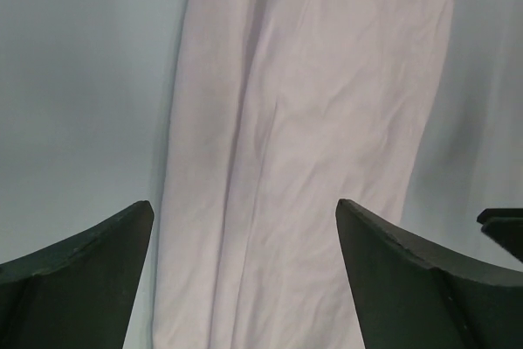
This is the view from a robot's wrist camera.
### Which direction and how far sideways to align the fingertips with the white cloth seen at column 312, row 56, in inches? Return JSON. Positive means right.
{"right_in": 1.8}

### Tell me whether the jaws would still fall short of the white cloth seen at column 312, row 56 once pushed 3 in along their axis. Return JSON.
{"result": true}

